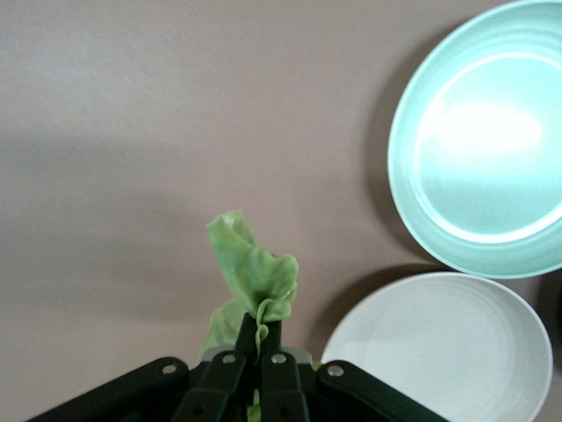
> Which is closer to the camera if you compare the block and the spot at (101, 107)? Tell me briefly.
The camera can't see the block from here.
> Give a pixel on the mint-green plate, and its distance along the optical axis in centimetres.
(479, 140), 26.0 centimeters
